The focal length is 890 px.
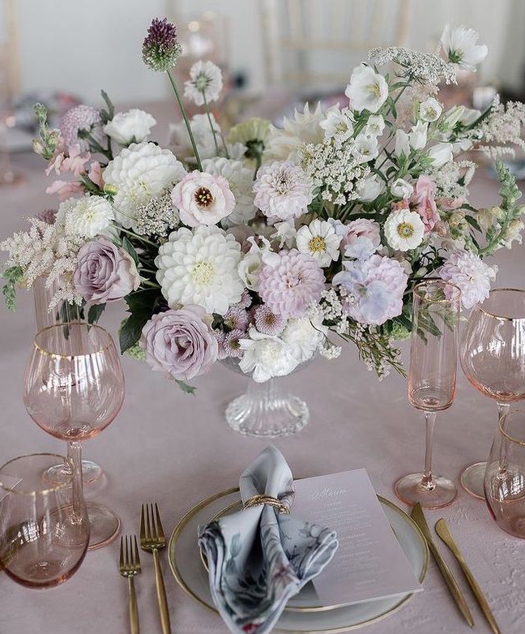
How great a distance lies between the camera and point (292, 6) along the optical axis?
11.9 ft

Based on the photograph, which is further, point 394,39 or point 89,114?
point 394,39

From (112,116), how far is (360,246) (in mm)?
422

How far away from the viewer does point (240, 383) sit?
4.58 ft

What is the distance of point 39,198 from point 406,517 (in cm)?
133

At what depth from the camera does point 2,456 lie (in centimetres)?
122

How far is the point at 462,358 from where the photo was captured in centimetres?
113

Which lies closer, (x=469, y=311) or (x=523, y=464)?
(x=523, y=464)

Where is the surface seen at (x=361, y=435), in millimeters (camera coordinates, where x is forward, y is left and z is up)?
(1249, -139, -166)

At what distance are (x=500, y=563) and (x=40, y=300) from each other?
0.69m

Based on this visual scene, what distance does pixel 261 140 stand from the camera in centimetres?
131

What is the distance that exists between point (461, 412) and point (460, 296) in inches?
12.9

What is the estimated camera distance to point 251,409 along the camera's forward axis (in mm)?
1295

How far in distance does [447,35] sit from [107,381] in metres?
0.60

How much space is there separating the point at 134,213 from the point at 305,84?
284cm

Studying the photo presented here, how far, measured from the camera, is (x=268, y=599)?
0.88 metres

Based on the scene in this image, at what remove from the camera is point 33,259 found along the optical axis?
3.52ft

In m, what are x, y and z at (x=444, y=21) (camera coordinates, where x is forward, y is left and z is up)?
(4.86, -0.99, 1.60)

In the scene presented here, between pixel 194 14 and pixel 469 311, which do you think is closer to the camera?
pixel 469 311

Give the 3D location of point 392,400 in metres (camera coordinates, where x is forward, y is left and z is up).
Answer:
(1.34, -0.19, -0.12)

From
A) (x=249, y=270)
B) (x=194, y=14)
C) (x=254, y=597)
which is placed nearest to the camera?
(x=254, y=597)

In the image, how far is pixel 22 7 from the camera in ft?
14.0

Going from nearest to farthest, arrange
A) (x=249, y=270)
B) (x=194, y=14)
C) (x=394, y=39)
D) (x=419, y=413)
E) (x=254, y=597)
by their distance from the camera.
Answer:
1. (x=254, y=597)
2. (x=249, y=270)
3. (x=419, y=413)
4. (x=394, y=39)
5. (x=194, y=14)
